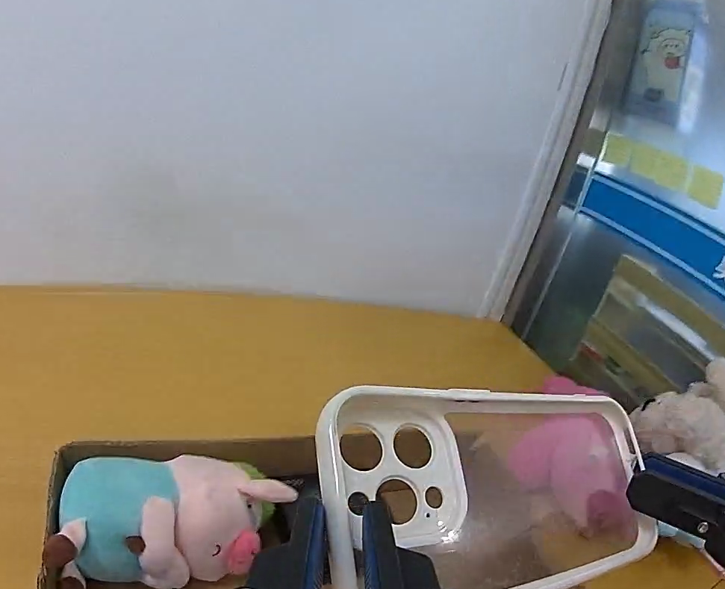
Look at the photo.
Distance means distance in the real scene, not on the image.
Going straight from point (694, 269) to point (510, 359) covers 427 mm.
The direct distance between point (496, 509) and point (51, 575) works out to 283 mm.
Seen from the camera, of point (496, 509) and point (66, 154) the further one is point (66, 154).
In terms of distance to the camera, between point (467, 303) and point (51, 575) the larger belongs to point (467, 303).
